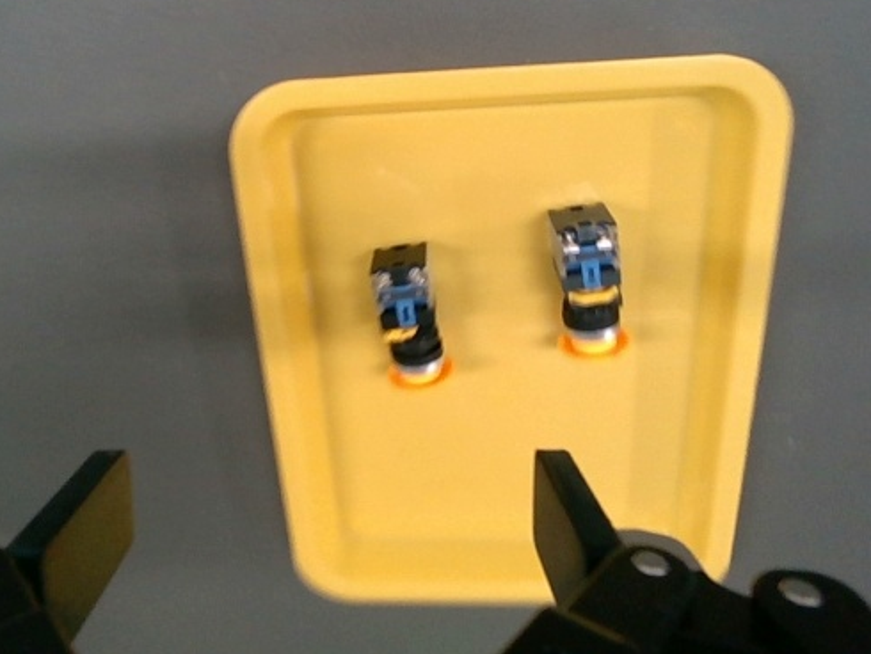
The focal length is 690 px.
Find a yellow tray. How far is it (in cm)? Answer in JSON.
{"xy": [407, 482], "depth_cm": 44.6}
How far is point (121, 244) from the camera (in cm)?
40.3
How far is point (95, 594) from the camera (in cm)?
13.3
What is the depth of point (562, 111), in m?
0.353
